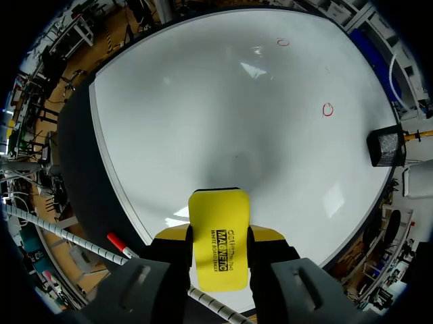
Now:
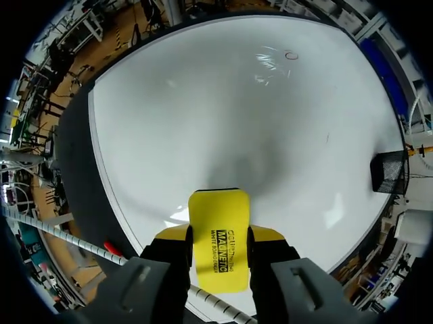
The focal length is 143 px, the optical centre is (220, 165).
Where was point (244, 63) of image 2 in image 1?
[238, 56]
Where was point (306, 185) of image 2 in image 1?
[306, 169]
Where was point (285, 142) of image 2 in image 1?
[281, 127]
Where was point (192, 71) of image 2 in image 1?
[188, 66]
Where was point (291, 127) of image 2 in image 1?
[286, 113]
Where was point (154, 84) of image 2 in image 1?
[151, 78]
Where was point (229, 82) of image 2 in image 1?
[224, 74]
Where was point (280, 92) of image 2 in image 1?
[273, 81]
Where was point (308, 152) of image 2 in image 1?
[305, 137]
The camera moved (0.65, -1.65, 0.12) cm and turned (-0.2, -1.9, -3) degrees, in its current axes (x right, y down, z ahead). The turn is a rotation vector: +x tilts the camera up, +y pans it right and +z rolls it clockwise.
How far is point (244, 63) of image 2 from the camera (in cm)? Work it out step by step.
Same point in image 1: (238, 56)
Lens distortion: too large to triangulate
Estimated depth: about 17.7 cm
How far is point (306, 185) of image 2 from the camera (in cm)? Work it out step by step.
Same point in image 1: (306, 169)
Lens distortion: too large to triangulate
Estimated depth: about 17.1 cm
